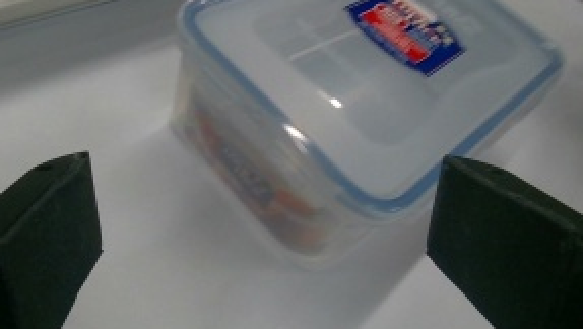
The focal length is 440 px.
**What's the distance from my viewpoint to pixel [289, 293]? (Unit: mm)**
About 197 mm.

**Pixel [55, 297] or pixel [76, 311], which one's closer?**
Pixel [55, 297] is closer to the camera.

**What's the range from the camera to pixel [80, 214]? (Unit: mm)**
I'd estimate 90 mm.

